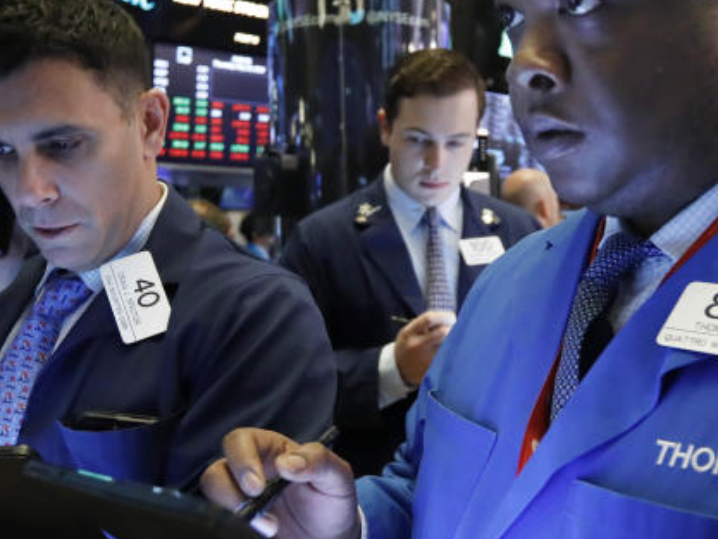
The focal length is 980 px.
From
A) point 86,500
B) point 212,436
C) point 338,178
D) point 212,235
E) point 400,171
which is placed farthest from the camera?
point 338,178

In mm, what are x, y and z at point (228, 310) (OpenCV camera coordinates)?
(-201, 64, 1487)

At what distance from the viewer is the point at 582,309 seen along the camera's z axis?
1.08 metres

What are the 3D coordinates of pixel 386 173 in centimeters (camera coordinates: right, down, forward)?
(8, -29, 296)

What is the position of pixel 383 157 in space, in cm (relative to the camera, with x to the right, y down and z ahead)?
(8, -40, 356)

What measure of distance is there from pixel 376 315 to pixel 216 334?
1.43m

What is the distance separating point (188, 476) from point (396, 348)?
110 cm

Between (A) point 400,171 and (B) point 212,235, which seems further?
(A) point 400,171

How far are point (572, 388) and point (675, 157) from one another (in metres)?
0.25

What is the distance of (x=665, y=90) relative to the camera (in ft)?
3.14

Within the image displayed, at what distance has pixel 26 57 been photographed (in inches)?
62.1

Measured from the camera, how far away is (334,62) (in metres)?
3.57

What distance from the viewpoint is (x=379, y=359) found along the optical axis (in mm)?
2565

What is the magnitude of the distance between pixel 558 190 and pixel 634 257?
0.36 feet

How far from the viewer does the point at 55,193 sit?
156 cm

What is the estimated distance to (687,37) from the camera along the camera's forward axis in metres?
0.95

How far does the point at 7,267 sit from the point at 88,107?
0.33 meters

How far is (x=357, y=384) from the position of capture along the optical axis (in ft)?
8.43

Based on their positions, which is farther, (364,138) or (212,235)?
(364,138)

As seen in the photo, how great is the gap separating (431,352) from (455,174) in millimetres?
693

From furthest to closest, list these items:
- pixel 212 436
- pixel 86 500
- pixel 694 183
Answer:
pixel 212 436 → pixel 694 183 → pixel 86 500

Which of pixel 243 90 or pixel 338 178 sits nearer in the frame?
pixel 338 178

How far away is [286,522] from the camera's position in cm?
110
